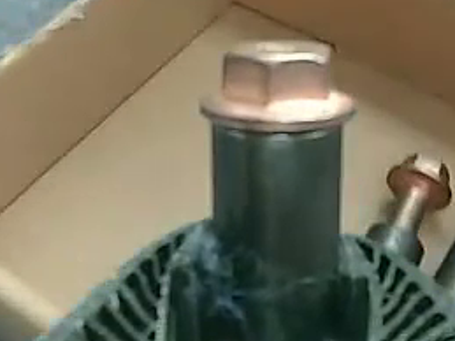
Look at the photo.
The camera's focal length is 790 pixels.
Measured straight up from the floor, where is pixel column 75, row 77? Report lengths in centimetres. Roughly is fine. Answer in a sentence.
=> Its height is 3 centimetres.
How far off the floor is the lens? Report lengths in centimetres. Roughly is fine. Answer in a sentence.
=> The camera is at 21 centimetres.
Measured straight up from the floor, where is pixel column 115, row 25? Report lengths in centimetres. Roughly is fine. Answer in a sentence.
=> It's 4 centimetres up.
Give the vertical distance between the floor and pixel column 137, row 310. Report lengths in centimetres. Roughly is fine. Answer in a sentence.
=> It's 12 centimetres up.
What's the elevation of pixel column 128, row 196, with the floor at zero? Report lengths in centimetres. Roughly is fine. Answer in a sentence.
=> Its height is 0 centimetres.
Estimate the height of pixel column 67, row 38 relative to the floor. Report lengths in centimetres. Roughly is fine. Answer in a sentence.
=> Its height is 4 centimetres.
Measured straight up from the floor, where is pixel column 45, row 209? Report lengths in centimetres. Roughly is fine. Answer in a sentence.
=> It's 0 centimetres up.
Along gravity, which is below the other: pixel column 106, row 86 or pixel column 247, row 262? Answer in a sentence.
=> It's pixel column 106, row 86.
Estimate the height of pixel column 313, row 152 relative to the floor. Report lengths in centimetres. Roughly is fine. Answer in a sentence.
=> Its height is 13 centimetres.
